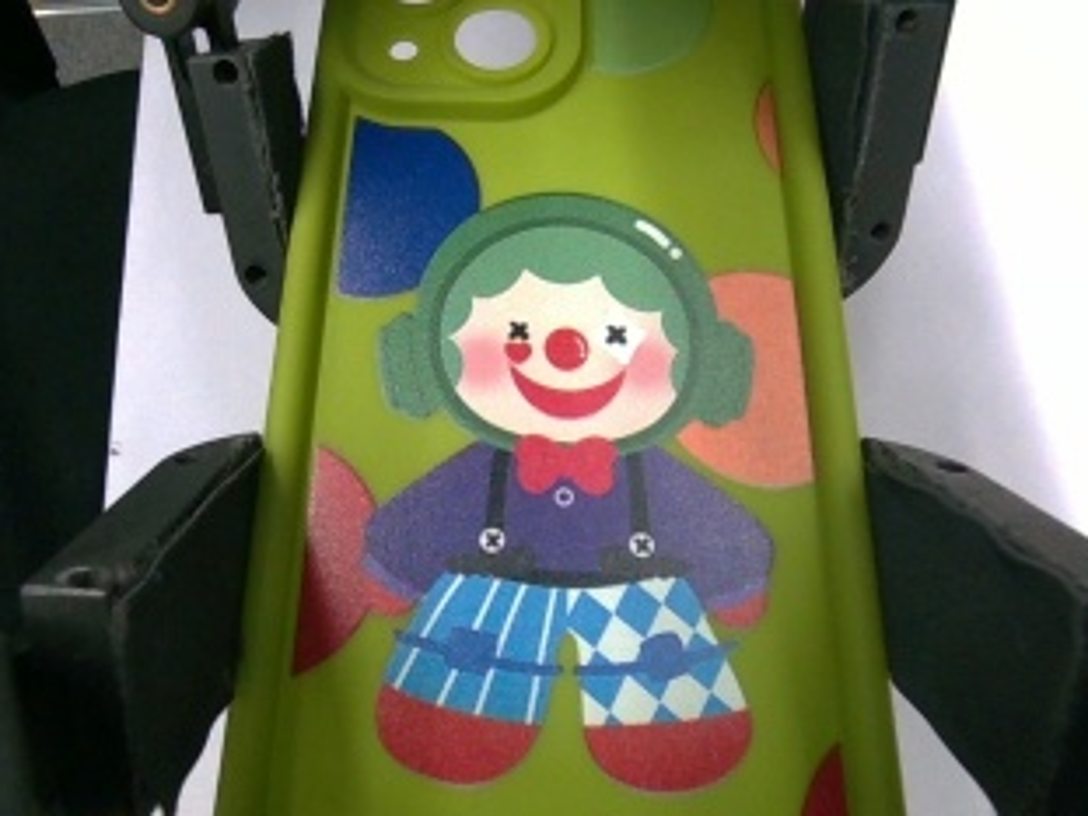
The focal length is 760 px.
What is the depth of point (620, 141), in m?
0.099
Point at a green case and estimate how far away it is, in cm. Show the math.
Location: (564, 621)
Edge pixels: (271, 420), (851, 420)
Apparent size = 851 - 271 = 580 px
True size ≈ 6.5 cm
Depth = focal length × true size / apparent size = 760 × 6.5 / 580 = 8.5 cm
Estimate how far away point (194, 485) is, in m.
0.074
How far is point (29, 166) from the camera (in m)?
0.257
